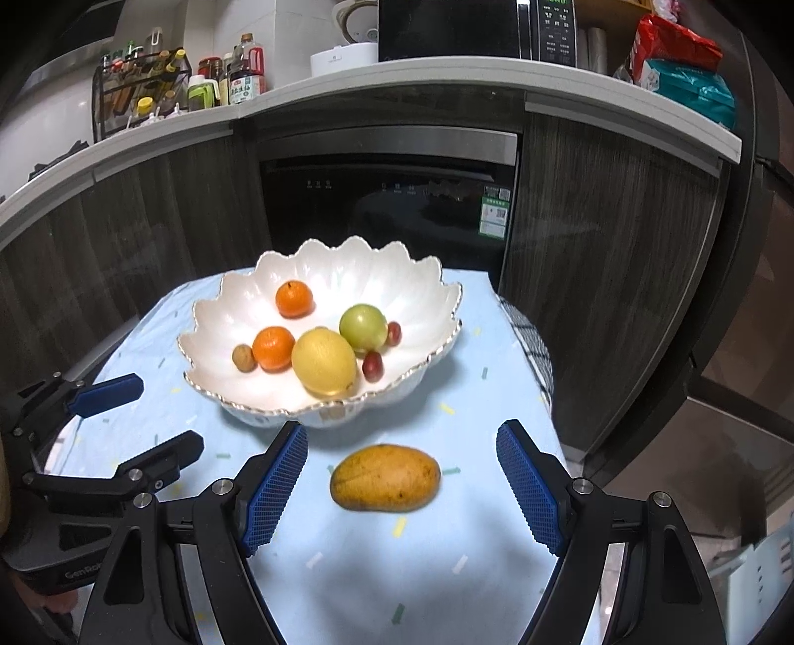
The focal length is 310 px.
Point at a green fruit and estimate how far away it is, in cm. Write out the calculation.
Location: (362, 325)
Edges: (348, 309), (381, 346)
Apparent span = sqrt((381 - 348)**2 + (346 - 309)**2) = 50 px
Actual span ~ 4.8 cm
Distance = focal length * actual span / apparent span = 310 * 4.8 / 50 = 29.8 cm
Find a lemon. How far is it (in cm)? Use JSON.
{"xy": [323, 359], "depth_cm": 24.3}
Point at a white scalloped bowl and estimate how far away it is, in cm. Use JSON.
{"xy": [351, 274], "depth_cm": 39.1}
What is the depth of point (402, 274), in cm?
36.6
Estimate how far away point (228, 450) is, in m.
0.227
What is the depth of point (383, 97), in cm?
39.1
